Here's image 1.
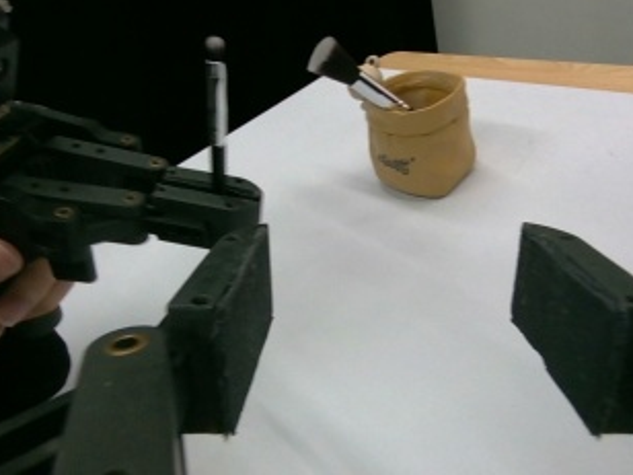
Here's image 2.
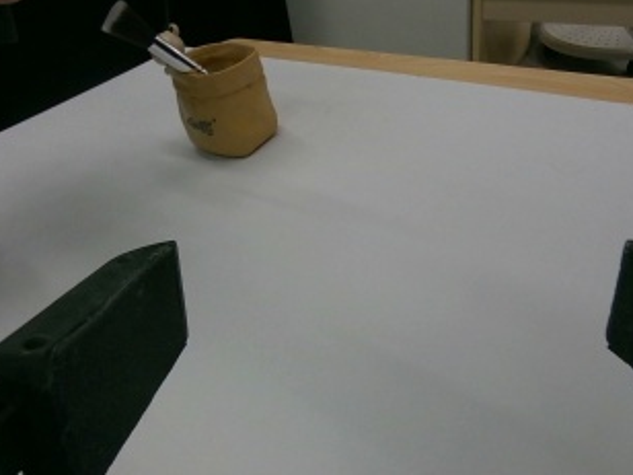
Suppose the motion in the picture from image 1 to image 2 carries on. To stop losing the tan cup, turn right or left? left
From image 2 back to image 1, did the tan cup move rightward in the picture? yes
